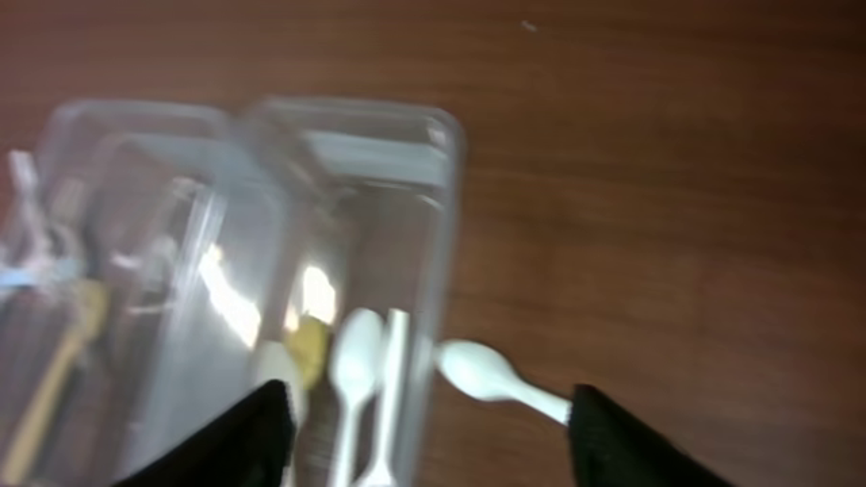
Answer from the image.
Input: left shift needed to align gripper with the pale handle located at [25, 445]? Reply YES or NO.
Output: YES
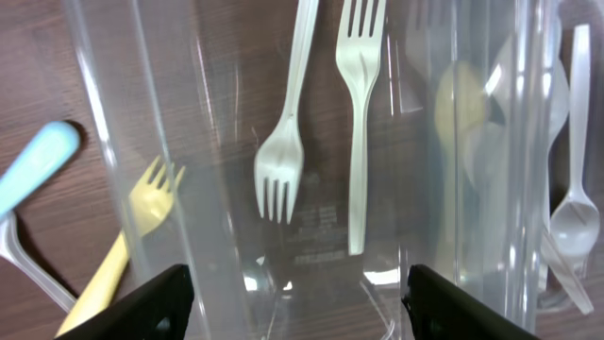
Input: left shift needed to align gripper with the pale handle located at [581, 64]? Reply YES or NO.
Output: NO
